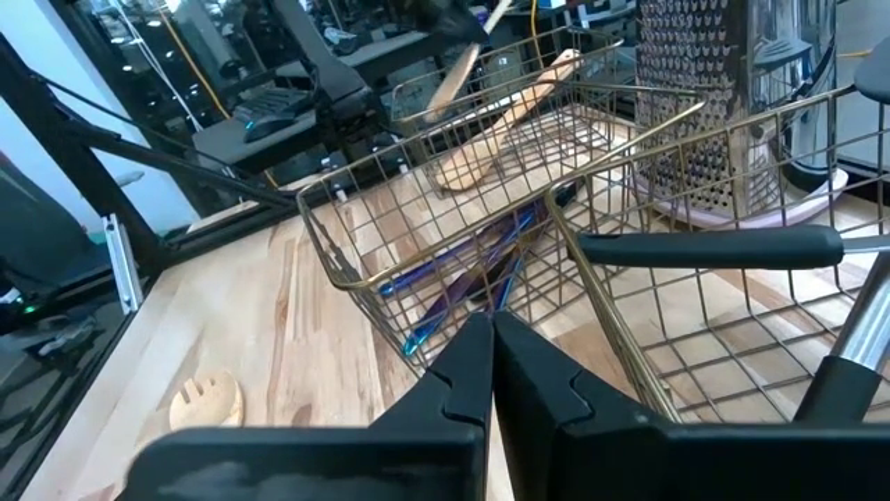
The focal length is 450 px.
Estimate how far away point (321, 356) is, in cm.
40.4
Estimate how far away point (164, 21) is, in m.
3.106
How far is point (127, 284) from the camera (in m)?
0.636
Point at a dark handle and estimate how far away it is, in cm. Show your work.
Position in the image: (796, 248)
Endpoints: (710, 233), (710, 267)
Span in pixels = 267 - 233 = 34 px
Actual span: about 1.6 cm
Depth = focal length * actual span / span in pixels = 450 * 1.6 / 34 = 21.2 cm
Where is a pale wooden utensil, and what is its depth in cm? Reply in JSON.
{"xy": [465, 166], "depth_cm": 62.7}
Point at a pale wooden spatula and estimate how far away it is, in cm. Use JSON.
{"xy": [209, 401], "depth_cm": 38.7}
